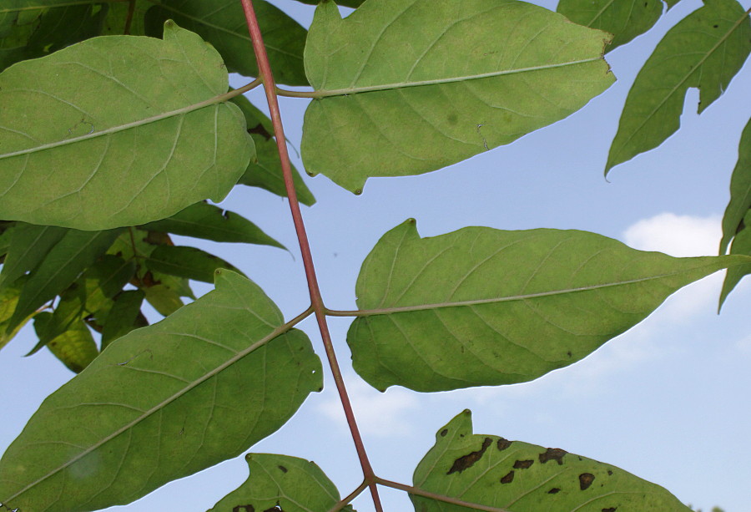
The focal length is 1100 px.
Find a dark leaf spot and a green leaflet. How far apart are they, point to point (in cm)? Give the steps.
Dark leaf spot: pixel (470, 458), depth ≈ 33.5 cm
Green leaflet: pixel (281, 487), depth ≈ 33.5 cm
Offset across the image ≈ 5.8 cm
Depth offset = 33.5 − 33.5 = 0.0 cm
Distance = √(offset across the image² + depth offset²) = √(5.8² + 0.0²) = 5.8 cm
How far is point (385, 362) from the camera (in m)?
0.35
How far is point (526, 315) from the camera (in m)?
0.33
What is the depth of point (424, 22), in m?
0.34
